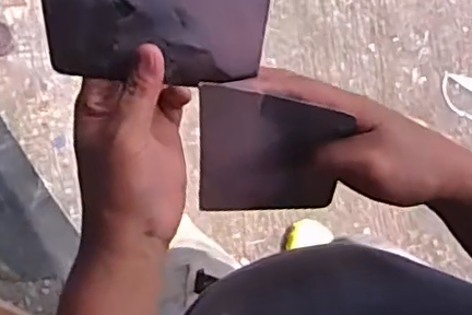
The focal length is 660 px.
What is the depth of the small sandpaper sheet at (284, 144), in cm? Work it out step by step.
Opposite edges: (200, 131), (359, 131)
Real span: about 10.9 cm
Span in the image = 359 - 200 = 159 px
Distance = focal length * real span / span in the image = 660 * 10.9 / 159 = 45.2 cm
